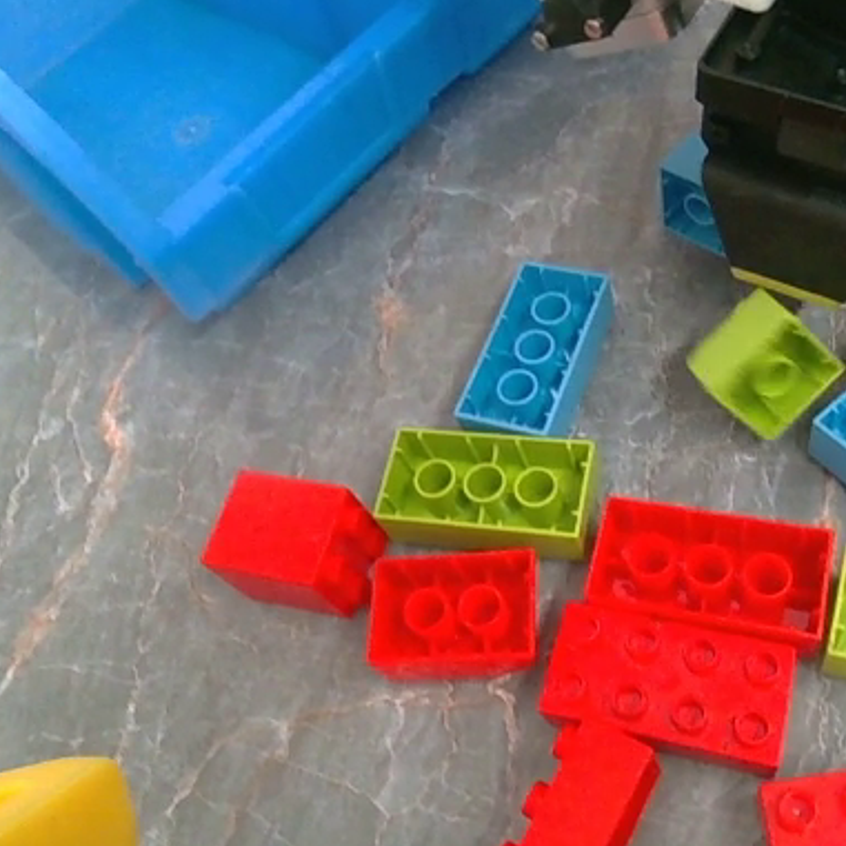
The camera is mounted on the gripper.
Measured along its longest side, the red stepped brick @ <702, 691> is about 64 millimetres.
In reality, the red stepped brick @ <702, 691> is 32 millimetres wide.
